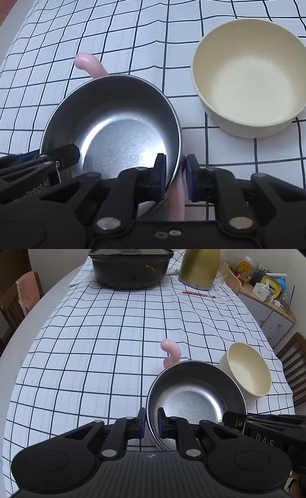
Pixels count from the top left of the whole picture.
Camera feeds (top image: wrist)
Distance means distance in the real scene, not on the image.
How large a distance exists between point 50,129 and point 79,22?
24.7 centimetres

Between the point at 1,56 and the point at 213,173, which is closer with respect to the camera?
the point at 213,173

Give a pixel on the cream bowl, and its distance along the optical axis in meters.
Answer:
(253,79), 0.219 meters

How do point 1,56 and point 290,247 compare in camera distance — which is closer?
point 290,247

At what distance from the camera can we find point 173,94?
0.240m

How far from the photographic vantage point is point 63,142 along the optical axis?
0.183m

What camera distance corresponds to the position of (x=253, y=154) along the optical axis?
194 millimetres

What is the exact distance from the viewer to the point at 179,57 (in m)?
0.255

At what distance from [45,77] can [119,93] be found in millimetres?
197

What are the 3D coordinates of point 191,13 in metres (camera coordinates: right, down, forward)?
(0.050, -0.151, 0.276)

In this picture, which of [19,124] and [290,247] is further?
[19,124]

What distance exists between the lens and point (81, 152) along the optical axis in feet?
0.635

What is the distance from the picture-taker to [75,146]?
0.182 metres

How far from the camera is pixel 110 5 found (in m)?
0.334

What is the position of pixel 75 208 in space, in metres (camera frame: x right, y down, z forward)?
(-0.025, 0.027, 0.066)

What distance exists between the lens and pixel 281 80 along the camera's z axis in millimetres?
207

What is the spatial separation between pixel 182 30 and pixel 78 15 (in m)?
0.206

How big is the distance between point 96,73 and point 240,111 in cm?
14.3
